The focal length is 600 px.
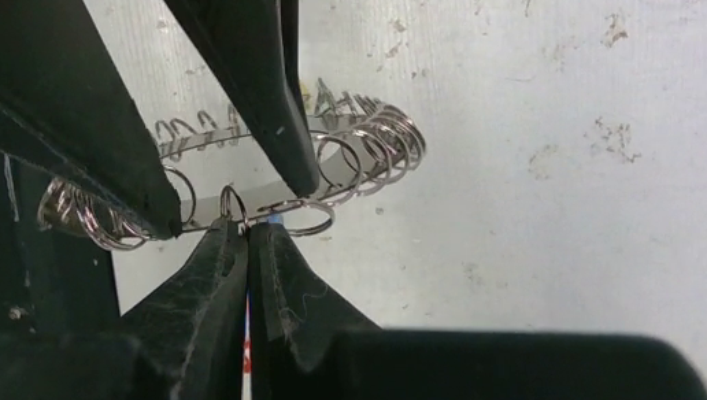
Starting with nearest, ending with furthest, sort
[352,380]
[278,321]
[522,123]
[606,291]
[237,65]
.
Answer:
[352,380]
[278,321]
[237,65]
[522,123]
[606,291]

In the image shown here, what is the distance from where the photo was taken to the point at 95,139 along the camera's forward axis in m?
0.118

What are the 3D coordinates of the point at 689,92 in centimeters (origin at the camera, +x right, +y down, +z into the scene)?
(21.3, -7.0, 41.3)

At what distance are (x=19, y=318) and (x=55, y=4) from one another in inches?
14.85

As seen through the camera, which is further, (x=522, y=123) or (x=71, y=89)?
(x=522, y=123)

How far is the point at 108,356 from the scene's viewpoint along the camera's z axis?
33mm

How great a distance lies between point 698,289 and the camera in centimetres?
44.5

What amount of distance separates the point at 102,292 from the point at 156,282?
0.042 metres

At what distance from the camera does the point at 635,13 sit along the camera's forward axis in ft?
1.309

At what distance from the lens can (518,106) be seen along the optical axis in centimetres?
40.8

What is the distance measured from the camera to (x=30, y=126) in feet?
0.333

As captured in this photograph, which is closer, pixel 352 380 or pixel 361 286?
pixel 352 380

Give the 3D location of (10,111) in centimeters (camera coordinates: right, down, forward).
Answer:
(-6.1, -1.5, 9.7)

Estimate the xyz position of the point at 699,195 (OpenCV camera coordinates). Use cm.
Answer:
(22.5, -0.5, 43.0)

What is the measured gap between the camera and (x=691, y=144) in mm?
421

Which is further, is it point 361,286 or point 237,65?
point 361,286

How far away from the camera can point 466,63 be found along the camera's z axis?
1.311 ft

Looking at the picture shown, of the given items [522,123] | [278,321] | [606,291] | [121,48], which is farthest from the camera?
[606,291]

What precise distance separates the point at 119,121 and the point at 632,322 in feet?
1.348

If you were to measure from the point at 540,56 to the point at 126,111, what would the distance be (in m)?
0.324

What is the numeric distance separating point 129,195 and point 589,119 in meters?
0.354

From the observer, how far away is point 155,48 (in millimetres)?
384

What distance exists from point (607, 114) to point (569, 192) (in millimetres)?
56
